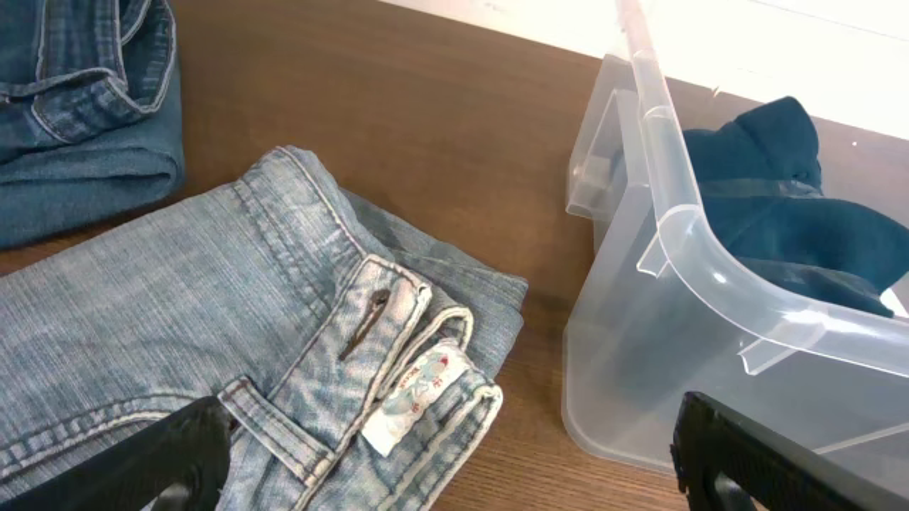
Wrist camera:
Which direction should the gripper move sideways to give the light denim at (206, 304) a wide berth?
=> Right
Relative to the light denim at (206, 304), tell me if the container at (683, 325) is right or left in the image.
=> Right
Considering only the vertical axis of the image, is the light denim at (206, 304) down or up from the jeans at (90, 77)?
=> Down
Seen in the photo, is the container at (683, 325) positioned left or right of the jeans at (90, 77)?
=> Right
